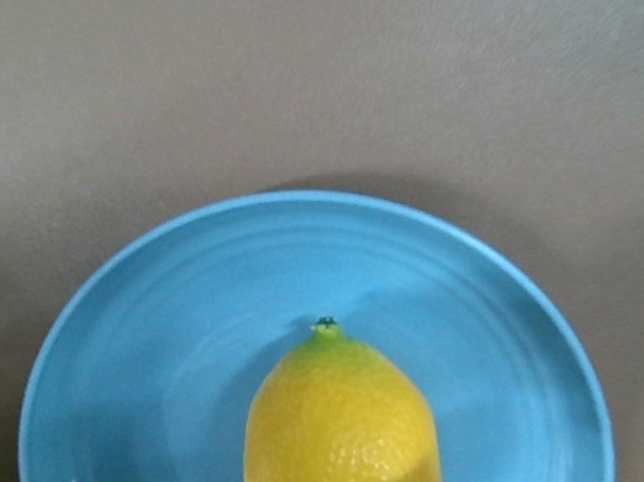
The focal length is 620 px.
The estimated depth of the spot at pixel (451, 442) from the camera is 21cm.
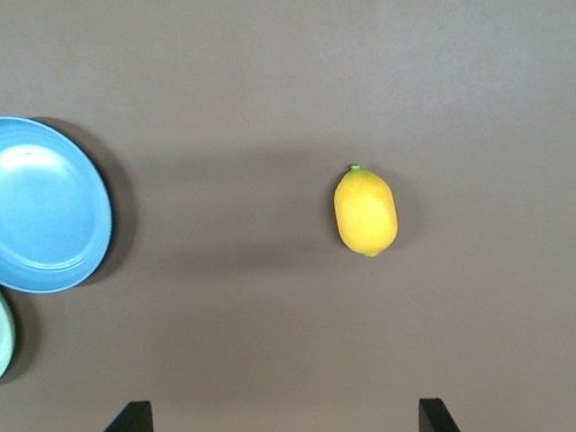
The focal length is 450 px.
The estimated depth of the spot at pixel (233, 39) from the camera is 46cm.
